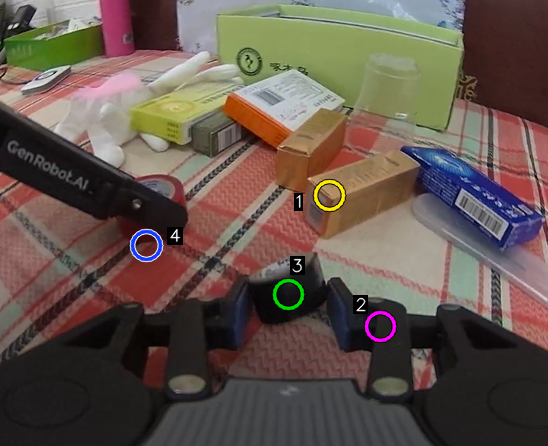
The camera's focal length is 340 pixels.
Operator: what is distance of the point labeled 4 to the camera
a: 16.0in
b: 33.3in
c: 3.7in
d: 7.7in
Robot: d
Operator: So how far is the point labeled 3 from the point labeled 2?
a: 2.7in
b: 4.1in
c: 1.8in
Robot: c
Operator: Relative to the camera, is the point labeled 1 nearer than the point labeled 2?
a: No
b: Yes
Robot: a
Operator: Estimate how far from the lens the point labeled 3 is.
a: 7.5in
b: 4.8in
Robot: b
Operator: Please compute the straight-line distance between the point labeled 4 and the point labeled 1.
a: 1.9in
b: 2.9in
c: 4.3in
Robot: c
